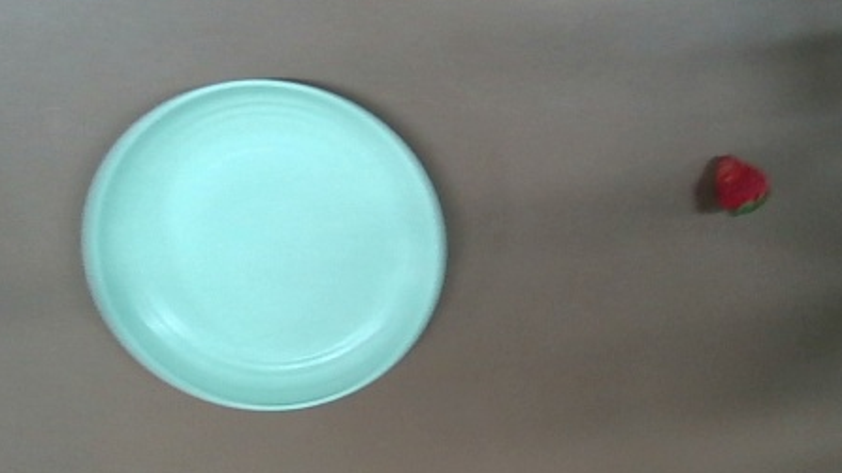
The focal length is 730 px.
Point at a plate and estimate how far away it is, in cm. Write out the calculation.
Location: (264, 230)
Edge pixels: (83, 244), (445, 244)
Apparent size = 445 − 83 = 362 px
True size ≈ 20.2 cm
Distance = focal length × true size ÷ apparent size = 730 × 20.2 ÷ 362 = 40.7 cm
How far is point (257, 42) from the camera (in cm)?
39.9
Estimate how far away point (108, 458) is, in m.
0.478
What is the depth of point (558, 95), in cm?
43.1
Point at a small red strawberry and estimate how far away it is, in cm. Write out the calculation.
Location: (741, 187)
Edge pixels: (714, 184), (767, 184)
Apparent size = 767 − 714 = 53 px
True size ≈ 3.1 cm
Distance = focal length × true size ÷ apparent size = 730 × 3.1 ÷ 53 = 42.7 cm
